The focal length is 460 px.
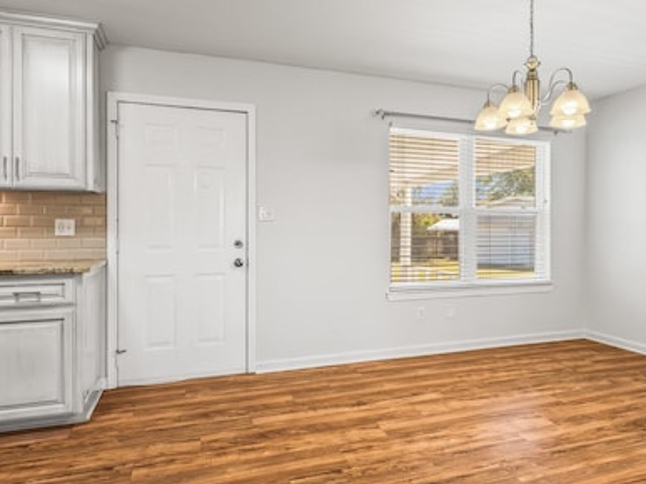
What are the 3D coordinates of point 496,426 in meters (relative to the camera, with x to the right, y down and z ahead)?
(1.04, 1.09, 2.77)

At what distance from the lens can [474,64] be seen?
3741 millimetres

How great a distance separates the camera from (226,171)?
12.1 feet

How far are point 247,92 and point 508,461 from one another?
3.12 m

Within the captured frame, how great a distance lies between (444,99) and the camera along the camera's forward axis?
171 inches

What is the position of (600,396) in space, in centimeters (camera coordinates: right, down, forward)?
(194, 107, 324)

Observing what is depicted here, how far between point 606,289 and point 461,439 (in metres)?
3.03

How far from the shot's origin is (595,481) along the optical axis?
2180mm

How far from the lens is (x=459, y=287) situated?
4453mm

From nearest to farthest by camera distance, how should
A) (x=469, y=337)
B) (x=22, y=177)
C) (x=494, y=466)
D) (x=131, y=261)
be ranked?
(x=494, y=466), (x=22, y=177), (x=131, y=261), (x=469, y=337)

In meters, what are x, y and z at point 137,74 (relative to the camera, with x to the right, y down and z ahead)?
(-1.41, -1.28, 3.49)

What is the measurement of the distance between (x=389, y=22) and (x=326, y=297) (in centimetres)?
223

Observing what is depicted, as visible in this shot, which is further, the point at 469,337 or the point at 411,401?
the point at 469,337

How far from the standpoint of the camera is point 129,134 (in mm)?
3472

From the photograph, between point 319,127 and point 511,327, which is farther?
point 511,327

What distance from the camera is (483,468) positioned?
7.58 feet

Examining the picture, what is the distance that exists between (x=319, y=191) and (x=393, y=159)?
0.80 m

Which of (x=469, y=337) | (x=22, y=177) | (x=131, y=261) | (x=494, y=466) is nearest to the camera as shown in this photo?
(x=494, y=466)

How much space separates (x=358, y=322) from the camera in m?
4.12

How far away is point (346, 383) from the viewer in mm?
3568

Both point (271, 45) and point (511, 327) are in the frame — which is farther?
point (511, 327)

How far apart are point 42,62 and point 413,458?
128 inches

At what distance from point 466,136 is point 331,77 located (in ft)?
4.84
